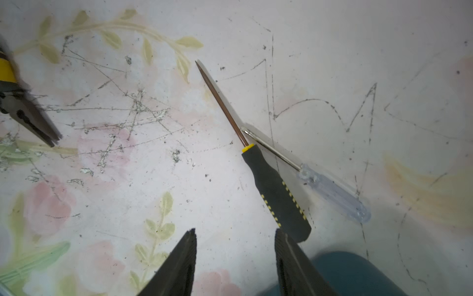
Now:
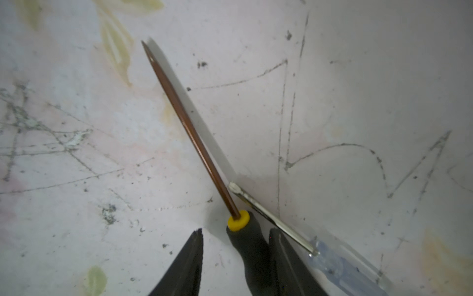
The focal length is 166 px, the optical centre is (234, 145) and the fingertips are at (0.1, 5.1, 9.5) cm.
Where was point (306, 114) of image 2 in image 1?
[280, 85]
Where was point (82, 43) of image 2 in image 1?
[168, 67]
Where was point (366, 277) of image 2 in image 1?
[342, 189]
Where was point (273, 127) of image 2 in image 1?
[263, 95]
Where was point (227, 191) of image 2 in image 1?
[240, 131]
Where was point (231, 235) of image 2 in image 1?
[244, 154]
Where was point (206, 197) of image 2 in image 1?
[229, 141]
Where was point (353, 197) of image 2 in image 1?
[322, 133]
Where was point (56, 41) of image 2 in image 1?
[157, 68]
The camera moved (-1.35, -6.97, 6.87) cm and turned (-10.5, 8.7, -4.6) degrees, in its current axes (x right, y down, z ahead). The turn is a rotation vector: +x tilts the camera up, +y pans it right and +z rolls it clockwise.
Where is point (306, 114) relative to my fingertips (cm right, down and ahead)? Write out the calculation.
Same point in image 1: (280, 85)
Lens distortion: small, but non-square pixels can throw off triangulation
Depth by eye ≈ 9.7 cm
Right of the camera = (x − centre x) × depth / focal length = (306 − 234) × 9.7 / 166 = 4.2 cm
Down from the camera = (y − centre y) × depth / focal length = (114 − 145) × 9.7 / 166 = -1.8 cm
From the fingertips = (right, down, depth) − fingertips = (4.2, -1.8, 9.7) − (0.1, 5.1, 9.5) = (4.1, -6.9, 0.2) cm
If I closed now, would that point be between the fingertips? no
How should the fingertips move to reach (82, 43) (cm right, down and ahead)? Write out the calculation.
Same point in image 1: (168, 67)
Lens distortion: small
Corrected for the turn = (168, 67) rotated by (10.5, -8.7, 4.6) degrees = (135, 10)
Disparity in x = 135 − 82 = 53 px
Pixels from centre = 135 − 234 = -99 px
Depth = (focal length × move right − pixels from centre × move ahead) / disparity = (166 × (-1.35) − (-99) × 6.87) / 53 = (-224.1 − (-680.13)) / 53 = 456.03 / 53 = 8.6 cm
Right of the camera ≈ -7.9 cm
Down from the camera ≈ -4.9 cm
From the fingertips = (right, down, depth) − fingertips = (-7.9, -4.9, 8.6) − (0.1, 5.1, 9.5) = (-8.0, -10.0, -0.9) cm
If I closed now, would that point be between the fingertips? no
